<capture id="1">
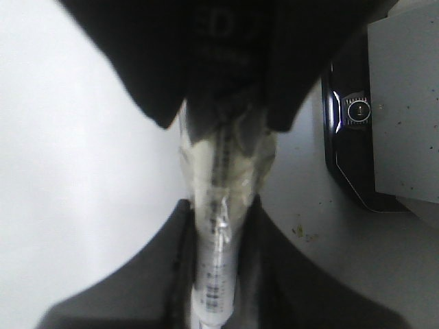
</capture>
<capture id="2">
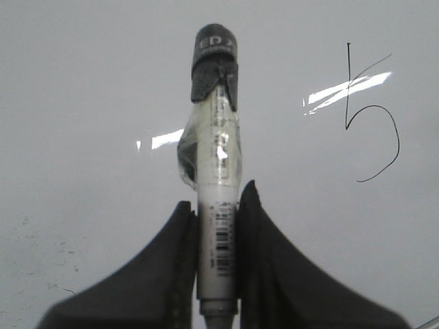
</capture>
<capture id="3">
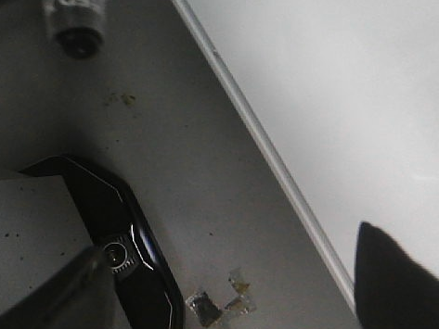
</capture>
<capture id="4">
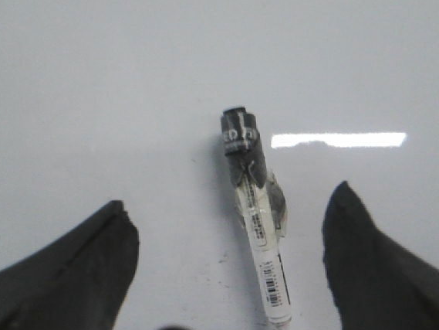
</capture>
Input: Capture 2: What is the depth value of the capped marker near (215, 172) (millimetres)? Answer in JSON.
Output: {"result_mm": 118}
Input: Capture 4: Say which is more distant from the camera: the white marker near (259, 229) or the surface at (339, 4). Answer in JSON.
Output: {"result": "surface at (339, 4)"}
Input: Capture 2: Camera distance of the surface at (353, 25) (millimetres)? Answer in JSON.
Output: {"result_mm": 450}
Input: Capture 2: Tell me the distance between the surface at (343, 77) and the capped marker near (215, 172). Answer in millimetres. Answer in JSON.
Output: {"result_mm": 375}
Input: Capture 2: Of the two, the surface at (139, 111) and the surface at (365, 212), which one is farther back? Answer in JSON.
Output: {"result": "surface at (365, 212)"}
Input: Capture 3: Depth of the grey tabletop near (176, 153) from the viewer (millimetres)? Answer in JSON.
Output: {"result_mm": 1081}
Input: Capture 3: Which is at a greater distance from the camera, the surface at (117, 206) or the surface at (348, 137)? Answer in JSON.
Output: {"result": "surface at (117, 206)"}
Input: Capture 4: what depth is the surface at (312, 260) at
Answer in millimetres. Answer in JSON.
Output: {"result_mm": 227}
